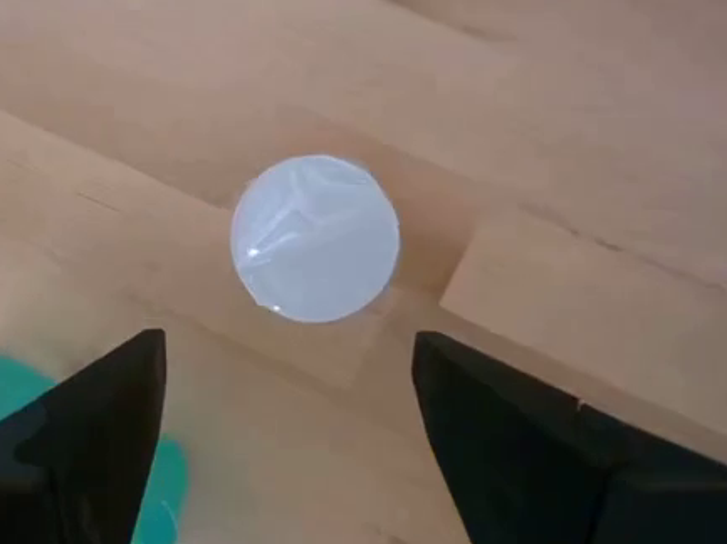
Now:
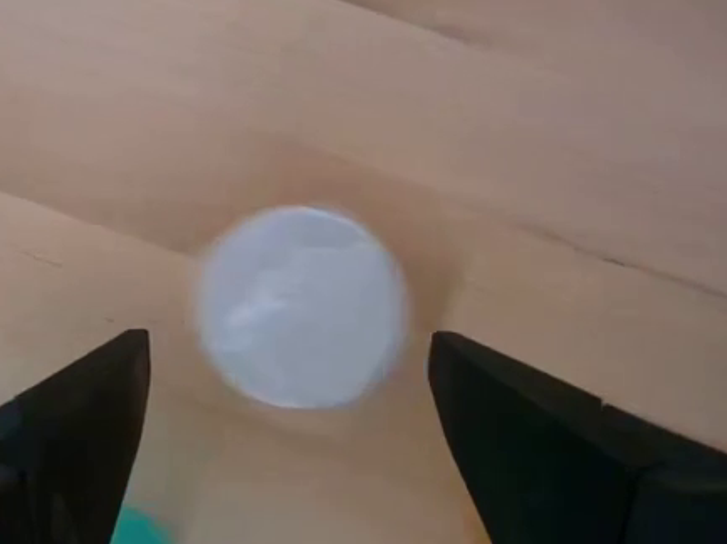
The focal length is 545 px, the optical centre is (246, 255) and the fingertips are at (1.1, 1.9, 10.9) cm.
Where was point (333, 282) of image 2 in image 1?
[342, 219]
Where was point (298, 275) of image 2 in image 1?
[315, 211]
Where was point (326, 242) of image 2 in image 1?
[340, 183]
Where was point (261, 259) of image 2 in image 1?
[285, 194]
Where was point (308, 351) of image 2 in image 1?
[317, 276]
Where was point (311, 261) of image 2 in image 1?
[326, 199]
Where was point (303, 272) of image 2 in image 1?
[319, 209]
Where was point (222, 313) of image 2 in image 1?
[249, 236]
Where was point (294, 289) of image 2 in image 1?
[311, 224]
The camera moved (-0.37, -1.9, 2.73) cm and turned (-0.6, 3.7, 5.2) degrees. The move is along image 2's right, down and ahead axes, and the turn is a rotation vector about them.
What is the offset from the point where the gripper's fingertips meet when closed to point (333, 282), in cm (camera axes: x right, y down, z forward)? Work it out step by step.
Match in image 1: (342, 219)
Lens distortion: small
With the camera's turn undone = (342, 219) rotated by (0.6, -3.7, -5.2) degrees = (302, 207)
Parallax in y = 207 - 282 = -75 px
Pixels from centre = 207 - 255 = -48 px
Depth = (focal length * move down - pixels from centre * move ahead) / parallax = (545 * (-1.9) - (-48) * 2.73) / (-75) = (-1035.5 - (-131.04)) / (-75) = -904.46 / (-75) = 12.1 cm
Right of the camera = (x - centre x) * depth / focal length = (333 - 246) * 12.1 / 545 = 1.9 cm
Down from the camera = (y - centre y) * depth / focal length = (282 - 255) * 12.1 / 545 = 0.6 cm
From the fingertips = (right, down, depth) - fingertips = (1.9, 0.6, 12.1) - (1.1, 1.9, 10.9) = (0.8, -1.3, 1.2) cm
Is that point where the fingertips would close? no
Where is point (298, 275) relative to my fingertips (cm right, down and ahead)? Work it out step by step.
Match in image 1: (315, 211)
Lens distortion: small
With the camera's turn undone = (315, 211) rotated by (0.6, -3.7, -5.2) degrees = (275, 201)
Parallax in y = 201 - 275 = -74 px
Pixels from centre = 201 - 255 = -54 px
Depth = (focal length * move down - pixels from centre * move ahead) / parallax = (545 * (-1.9) - (-54) * 2.73) / (-74) = (-1035.5 - (-147.42)) / (-74) = -888.08 / (-74) = 12.0 cm
Right of the camera = (x - centre x) * depth / focal length = (298 - 246) * 12.0 / 545 = 1.1 cm
Down from the camera = (y - centre y) * depth / focal length = (275 - 255) * 12.0 / 545 = 0.4 cm
From the fingertips = (right, down, depth) - fingertips = (1.1, 0.4, 12.0) - (1.1, 1.9, 10.9) = (0.0, -1.5, 1.1) cm
Is that point where the fingertips would close? no
